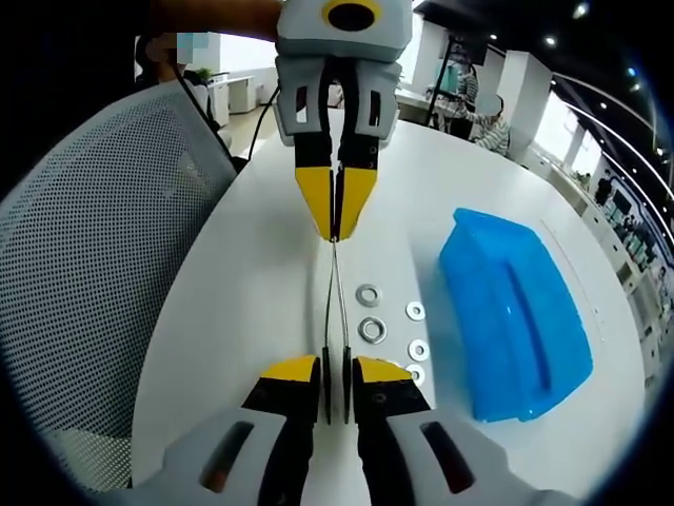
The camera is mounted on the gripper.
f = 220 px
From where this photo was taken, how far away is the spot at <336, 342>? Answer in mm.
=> Around 135 mm.
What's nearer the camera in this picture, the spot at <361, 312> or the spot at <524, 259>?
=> Looks like the spot at <361, 312>.
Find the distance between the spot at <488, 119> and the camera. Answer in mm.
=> Depth: 1397 mm.
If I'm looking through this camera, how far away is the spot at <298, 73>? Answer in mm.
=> The camera is 101 mm from the spot at <298, 73>.
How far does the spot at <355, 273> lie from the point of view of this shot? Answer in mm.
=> Depth: 174 mm.
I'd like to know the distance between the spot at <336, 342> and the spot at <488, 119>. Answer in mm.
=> It's about 2278 mm.
